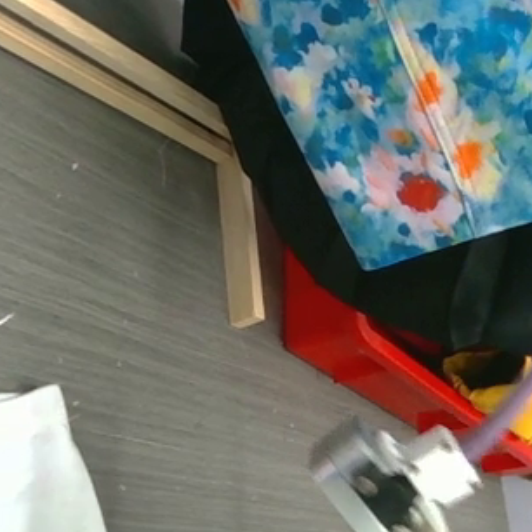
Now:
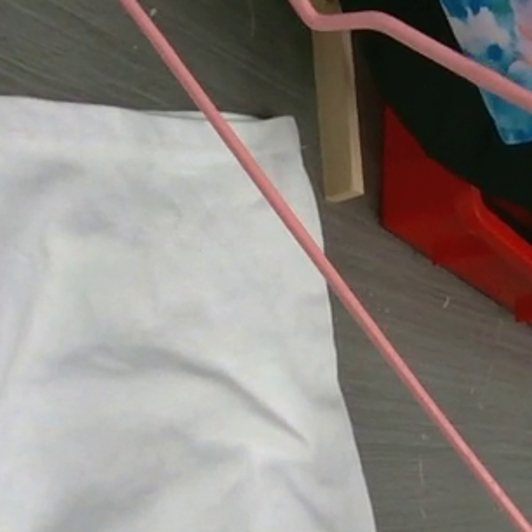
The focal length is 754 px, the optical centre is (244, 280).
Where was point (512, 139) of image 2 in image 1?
[368, 266]
